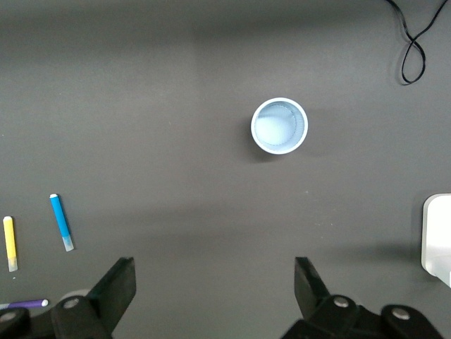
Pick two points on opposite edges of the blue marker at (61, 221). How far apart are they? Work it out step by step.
Real size ≈ 13.3 cm
Edges: (53, 194), (70, 250)
Size in pixels = √((70 - 53)² + (250 - 194)²) = 59 px
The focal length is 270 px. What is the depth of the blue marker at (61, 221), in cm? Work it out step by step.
Depth = focal length × real size / size in pixels = 270 × 13.3 / 59 = 60.9 cm
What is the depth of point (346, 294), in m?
0.585
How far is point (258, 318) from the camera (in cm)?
61.3
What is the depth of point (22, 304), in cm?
65.1
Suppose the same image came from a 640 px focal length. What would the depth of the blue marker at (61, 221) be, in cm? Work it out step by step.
Depth = focal length × real size / size in pixels = 640 × 13.3 / 59 = 144.3 cm
